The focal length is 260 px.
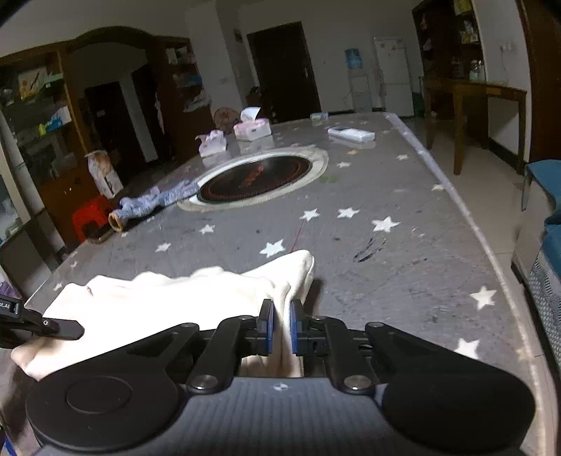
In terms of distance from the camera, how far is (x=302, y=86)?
4.089 m

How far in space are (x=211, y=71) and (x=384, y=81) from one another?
2.791 meters

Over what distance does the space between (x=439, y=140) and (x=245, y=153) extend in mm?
2873

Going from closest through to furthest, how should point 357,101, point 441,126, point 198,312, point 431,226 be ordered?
point 198,312 → point 431,226 → point 441,126 → point 357,101

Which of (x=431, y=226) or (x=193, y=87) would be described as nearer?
(x=431, y=226)

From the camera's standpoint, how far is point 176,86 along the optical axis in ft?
10.106

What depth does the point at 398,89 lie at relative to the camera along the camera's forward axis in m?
3.396

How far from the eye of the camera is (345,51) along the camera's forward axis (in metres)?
3.519

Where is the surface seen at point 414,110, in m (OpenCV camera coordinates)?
(2.277, -2.241, 3.596)

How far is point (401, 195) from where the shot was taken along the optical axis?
1.029 ft

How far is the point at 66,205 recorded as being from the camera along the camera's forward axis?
1.593 meters

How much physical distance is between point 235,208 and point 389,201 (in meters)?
0.222

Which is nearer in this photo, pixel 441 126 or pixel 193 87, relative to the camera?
pixel 441 126

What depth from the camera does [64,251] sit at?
4.759ft

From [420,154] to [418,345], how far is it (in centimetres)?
46.5

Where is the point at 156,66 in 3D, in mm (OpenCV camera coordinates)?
(-1785, -2546, 2833)

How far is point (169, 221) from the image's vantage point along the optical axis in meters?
0.415

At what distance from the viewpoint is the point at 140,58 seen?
3.206m

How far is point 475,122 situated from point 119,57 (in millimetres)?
5181

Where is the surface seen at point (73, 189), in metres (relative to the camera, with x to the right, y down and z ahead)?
(-1.742, -0.451, 1.660)

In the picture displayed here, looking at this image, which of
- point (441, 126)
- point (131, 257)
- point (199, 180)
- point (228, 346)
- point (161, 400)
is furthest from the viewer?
point (441, 126)

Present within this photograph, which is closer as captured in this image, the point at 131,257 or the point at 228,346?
the point at 228,346

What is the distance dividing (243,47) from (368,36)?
2.228 meters
